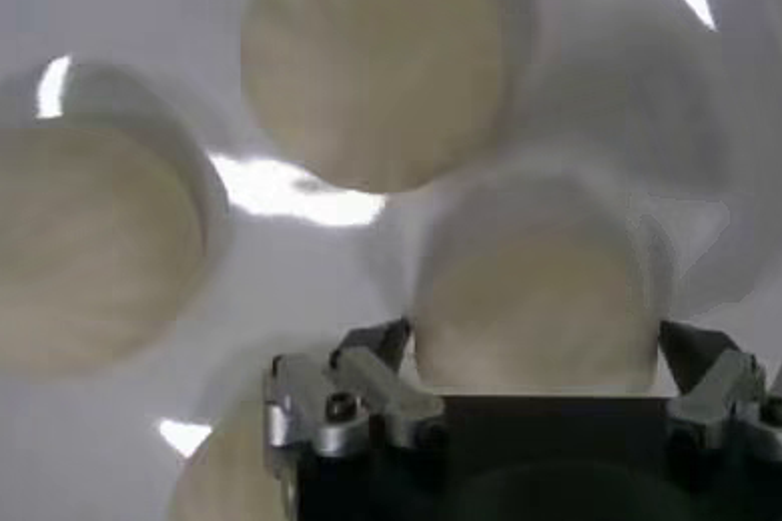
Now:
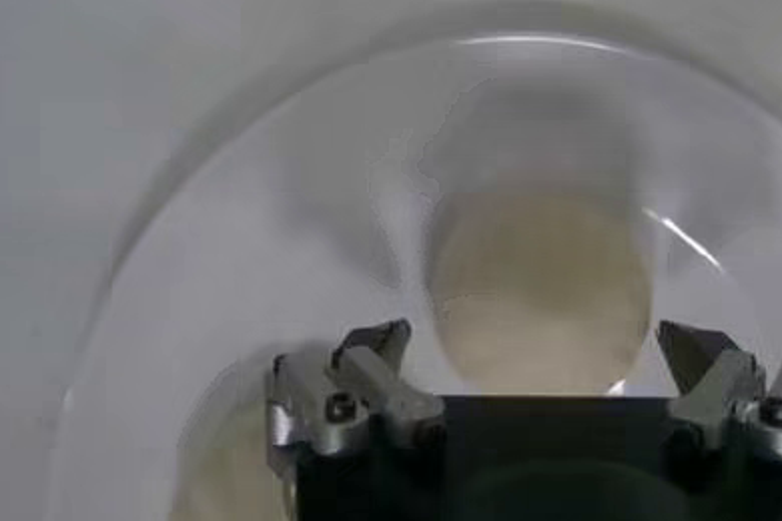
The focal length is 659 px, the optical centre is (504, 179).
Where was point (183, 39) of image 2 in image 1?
out of view
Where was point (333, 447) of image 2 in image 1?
on the gripper
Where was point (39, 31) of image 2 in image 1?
out of view
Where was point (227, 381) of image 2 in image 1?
[18, 93]
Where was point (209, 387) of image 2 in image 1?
out of view
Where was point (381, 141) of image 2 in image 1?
out of view
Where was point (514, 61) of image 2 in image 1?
out of view
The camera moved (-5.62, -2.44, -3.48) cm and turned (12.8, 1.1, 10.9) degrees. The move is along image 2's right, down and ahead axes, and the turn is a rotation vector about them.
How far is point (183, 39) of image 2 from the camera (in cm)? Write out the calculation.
Same point in image 1: out of view, so can't triangulate
Estimated depth ≈ 25.4 cm
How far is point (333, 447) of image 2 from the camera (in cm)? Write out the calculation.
Same point in image 1: it moves with the camera, so can't triangulate
Estimated depth ≈ 13.9 cm
